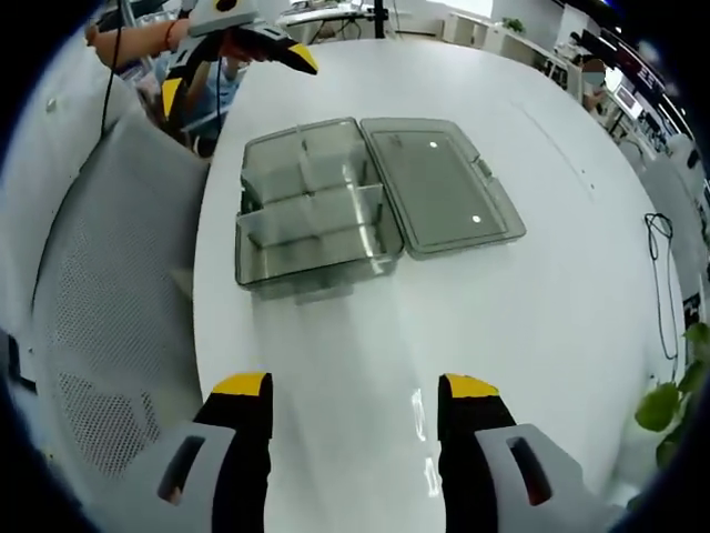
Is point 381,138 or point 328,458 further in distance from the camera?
point 381,138

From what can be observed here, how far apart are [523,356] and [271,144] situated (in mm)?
315

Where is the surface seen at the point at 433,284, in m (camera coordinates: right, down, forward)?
(0.064, 0.011, 0.187)

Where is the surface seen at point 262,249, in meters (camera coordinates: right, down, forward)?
(-0.085, -0.021, 0.203)

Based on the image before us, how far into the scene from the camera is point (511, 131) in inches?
10.56

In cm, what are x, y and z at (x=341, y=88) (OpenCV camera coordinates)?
(-2.5, -31.7, 31.5)

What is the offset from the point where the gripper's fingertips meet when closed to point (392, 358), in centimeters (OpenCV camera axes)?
(2.3, 0.3, 4.2)

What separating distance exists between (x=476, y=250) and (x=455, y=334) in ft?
0.265

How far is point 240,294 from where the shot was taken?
0.623ft

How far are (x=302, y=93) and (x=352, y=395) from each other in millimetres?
440

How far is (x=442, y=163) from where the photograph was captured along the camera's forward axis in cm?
20.4

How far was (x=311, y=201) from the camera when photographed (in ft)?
0.526

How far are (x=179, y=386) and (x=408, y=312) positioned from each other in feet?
0.708

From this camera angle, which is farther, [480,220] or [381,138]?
[381,138]

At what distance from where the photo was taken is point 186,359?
169 millimetres

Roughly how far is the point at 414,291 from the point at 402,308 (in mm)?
17

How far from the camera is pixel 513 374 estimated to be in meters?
0.153

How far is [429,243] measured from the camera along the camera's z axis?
16.7cm

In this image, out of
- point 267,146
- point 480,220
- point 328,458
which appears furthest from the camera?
point 267,146

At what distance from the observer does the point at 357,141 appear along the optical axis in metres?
0.209

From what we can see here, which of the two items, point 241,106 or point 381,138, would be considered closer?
point 381,138

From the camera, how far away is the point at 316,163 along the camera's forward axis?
22.5 centimetres

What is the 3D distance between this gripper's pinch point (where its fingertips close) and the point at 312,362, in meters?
0.057

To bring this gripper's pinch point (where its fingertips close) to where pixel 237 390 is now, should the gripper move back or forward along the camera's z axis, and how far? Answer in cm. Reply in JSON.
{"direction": "back", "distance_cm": 4.6}

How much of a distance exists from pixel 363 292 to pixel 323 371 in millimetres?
70

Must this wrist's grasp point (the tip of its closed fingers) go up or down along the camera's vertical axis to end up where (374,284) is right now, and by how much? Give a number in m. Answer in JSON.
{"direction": "up", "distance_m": 0.051}

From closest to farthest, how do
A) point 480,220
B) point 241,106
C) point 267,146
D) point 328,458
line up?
point 328,458, point 480,220, point 267,146, point 241,106
